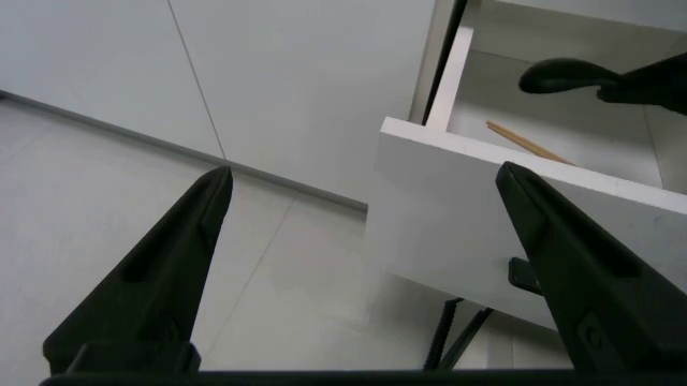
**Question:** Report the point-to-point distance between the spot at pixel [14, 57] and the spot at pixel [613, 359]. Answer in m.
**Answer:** 1.073m

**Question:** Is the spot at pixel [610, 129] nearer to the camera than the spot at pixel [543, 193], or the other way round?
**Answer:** The spot at pixel [543, 193]

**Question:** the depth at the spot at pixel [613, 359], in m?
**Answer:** 0.075m

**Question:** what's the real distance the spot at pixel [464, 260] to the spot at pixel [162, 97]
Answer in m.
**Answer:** 0.630m

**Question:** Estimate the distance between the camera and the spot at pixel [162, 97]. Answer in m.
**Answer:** 0.670m

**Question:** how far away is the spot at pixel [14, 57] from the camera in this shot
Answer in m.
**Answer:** 0.742m

